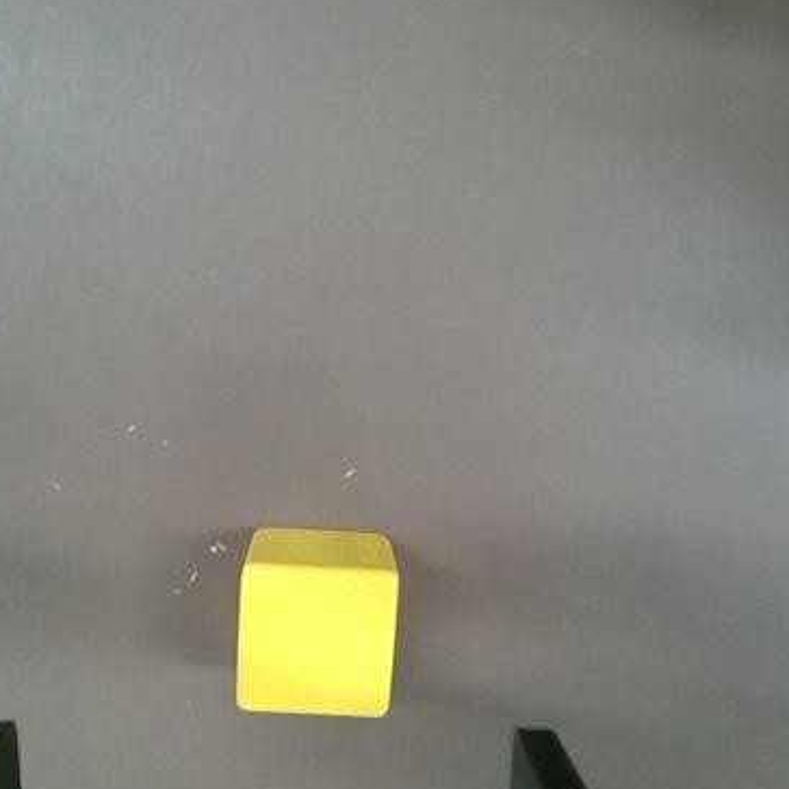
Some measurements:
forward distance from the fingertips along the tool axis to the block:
97 mm
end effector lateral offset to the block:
9 mm to the right
